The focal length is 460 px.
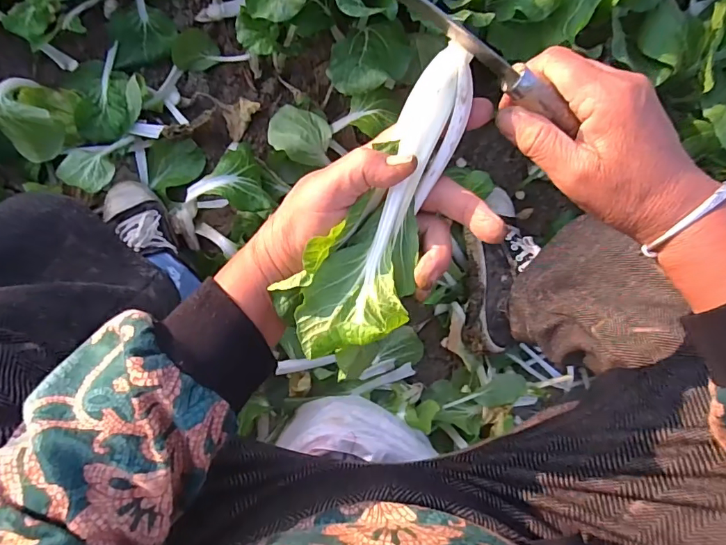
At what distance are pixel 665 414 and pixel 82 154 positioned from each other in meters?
0.674

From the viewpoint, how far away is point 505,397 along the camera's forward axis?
70.9cm

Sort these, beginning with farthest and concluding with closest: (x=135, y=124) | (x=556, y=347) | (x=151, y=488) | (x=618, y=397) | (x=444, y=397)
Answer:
(x=444, y=397) → (x=135, y=124) → (x=556, y=347) → (x=618, y=397) → (x=151, y=488)

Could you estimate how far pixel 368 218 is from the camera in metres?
0.279

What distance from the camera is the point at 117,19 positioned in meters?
0.646

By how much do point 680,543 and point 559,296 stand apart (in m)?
0.307

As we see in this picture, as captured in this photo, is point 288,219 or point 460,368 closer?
point 288,219

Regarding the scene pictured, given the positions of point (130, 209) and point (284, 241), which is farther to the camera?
point (130, 209)

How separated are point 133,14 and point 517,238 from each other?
62.6cm

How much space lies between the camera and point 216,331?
26.5 centimetres

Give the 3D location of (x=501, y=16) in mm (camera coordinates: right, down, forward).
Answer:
(155, -286, 515)

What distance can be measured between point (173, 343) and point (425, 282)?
0.480 feet

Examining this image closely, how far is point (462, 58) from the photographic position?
254mm

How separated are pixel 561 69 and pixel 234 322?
9.17 inches

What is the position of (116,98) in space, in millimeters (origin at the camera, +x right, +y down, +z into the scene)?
(-331, -234, 621)

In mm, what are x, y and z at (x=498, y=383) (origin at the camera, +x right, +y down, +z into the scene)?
(210, 171, 713)

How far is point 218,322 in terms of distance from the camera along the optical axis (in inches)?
10.47

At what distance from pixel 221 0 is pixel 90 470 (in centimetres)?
64.4

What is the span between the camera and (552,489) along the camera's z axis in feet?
1.159

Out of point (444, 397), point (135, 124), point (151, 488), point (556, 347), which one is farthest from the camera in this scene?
point (444, 397)

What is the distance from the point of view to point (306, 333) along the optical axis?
27.2 cm

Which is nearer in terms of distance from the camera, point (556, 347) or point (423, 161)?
point (423, 161)

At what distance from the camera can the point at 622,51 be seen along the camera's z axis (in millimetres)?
517
